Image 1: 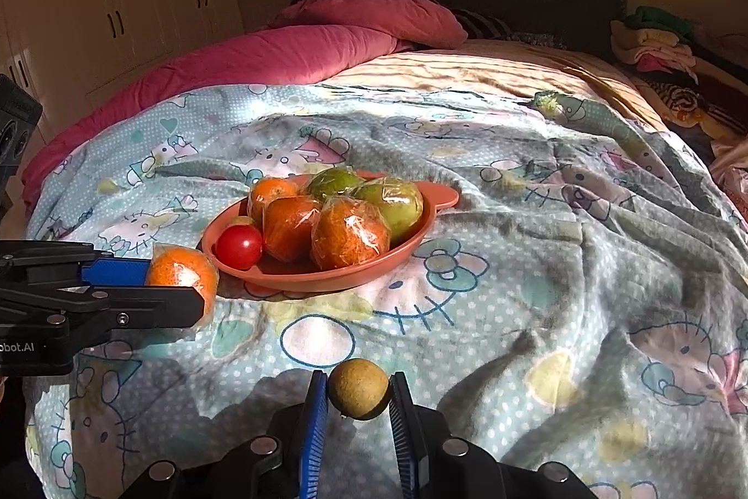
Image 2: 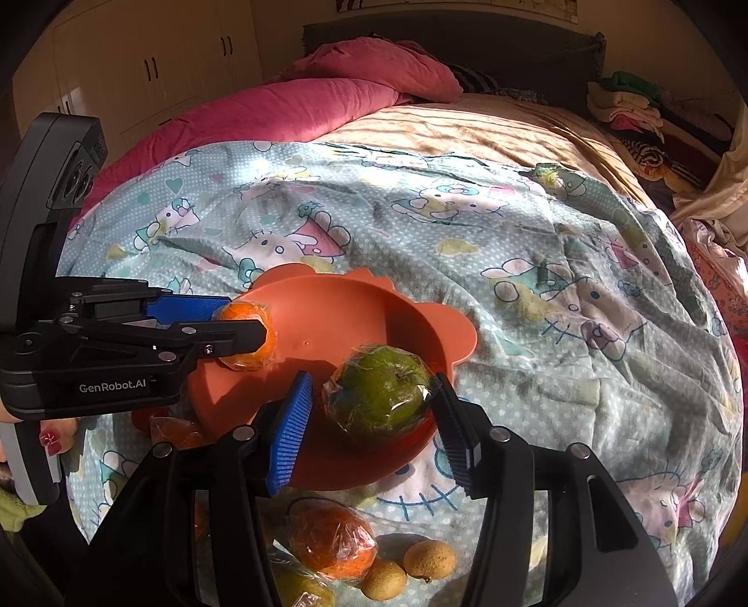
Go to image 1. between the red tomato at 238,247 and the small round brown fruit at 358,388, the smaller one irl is the small round brown fruit.
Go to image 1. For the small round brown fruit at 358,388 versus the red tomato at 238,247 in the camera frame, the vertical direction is down.
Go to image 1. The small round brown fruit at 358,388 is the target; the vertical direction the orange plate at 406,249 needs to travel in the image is down.
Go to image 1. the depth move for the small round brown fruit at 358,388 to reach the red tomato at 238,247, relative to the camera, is farther
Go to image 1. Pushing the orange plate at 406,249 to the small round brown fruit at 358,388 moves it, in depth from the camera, closer
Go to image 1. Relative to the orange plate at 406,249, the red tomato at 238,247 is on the left in the image.
